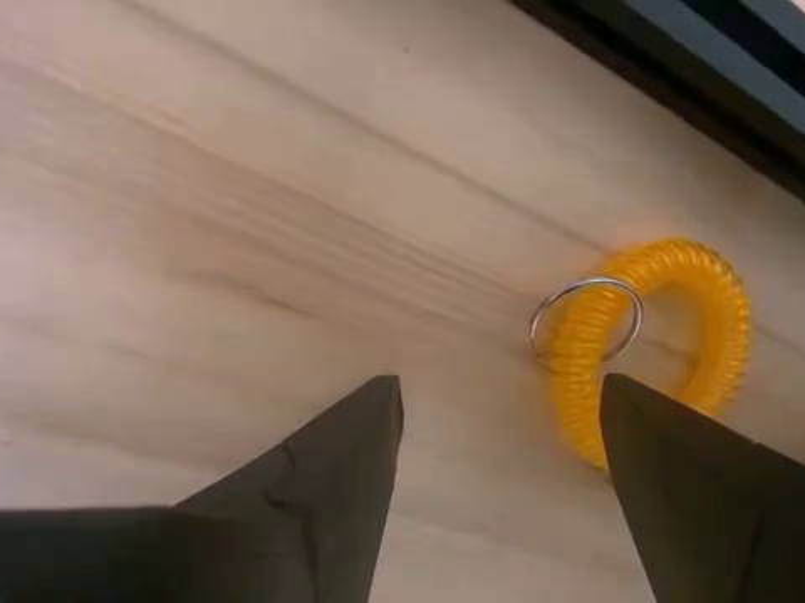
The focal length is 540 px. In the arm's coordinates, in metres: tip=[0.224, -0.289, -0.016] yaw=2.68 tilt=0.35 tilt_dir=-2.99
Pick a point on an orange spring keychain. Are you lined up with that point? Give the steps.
Orange spring keychain: at (675, 262)
Where the gripper would land: (503, 395)
Offset right in the picture ~ 0.028 m
Offset up in the picture ~ 0.027 m
Picture right, in the arm's axes = (cos(yaw), sin(yaw)) = (cos(2.68), sin(2.68)) = (-0.895, 0.445)
Picture up, in the arm's axes = (-sin(yaw), cos(yaw)) = (-0.445, -0.895)
Move = offset right * picture right + offset up * picture up = 0.028 * (-0.895, 0.445) + 0.027 * (-0.445, -0.895) = (-0.037, -0.012) m
New position = tip + move = (0.224, -0.289) + (-0.037, -0.012) = (0.187, -0.301) m
Distance to move = sqrt((-0.037)**2 + (-0.012)**2) = 0.039 m
Lined up (within 0.02 m)? 0.039 >= 0.02, so no
